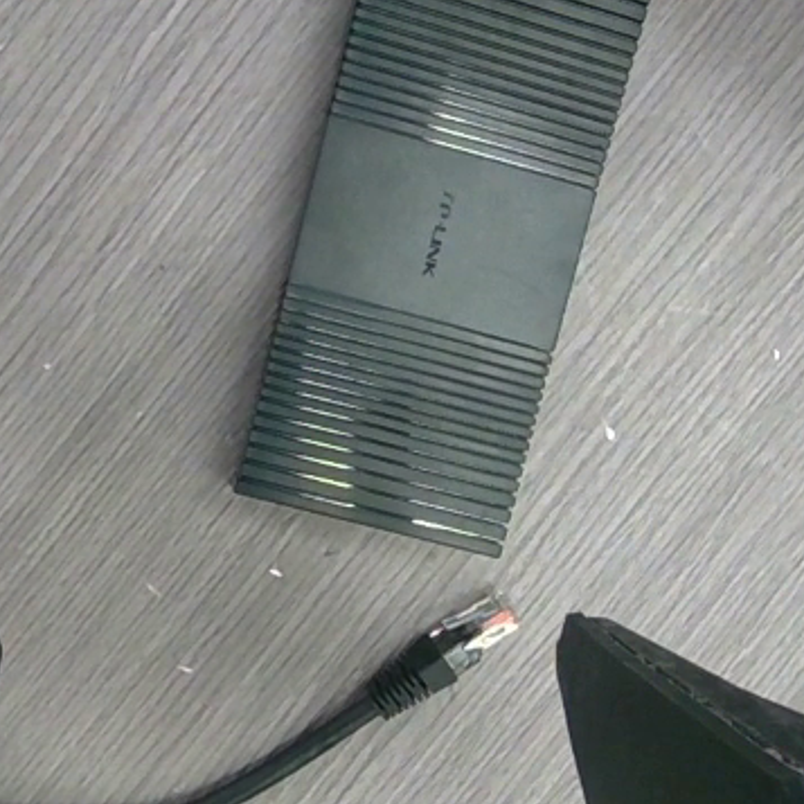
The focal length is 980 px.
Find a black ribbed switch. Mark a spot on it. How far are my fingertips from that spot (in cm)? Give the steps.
Where the fingertips would meet: pixel (271, 633), depth ≈ 14.9 cm
Black ribbed switch: pixel (487, 50), depth ≈ 21.9 cm
Forward = object depth - fingertip depth = 21.9 - 14.9 = 7.0 cm
Right of the fingertips ≈ 4.7 cm
Down from the fingertips ≈ -12.3 cm
Total distance = sqrt(forward^2 + right^2 + down^2) = sqrt(7.0^2 + 4.7^2 + (-12.3)^2) = 14.9 cm
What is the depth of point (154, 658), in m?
0.255
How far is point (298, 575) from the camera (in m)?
0.256
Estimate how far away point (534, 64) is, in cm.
22.0
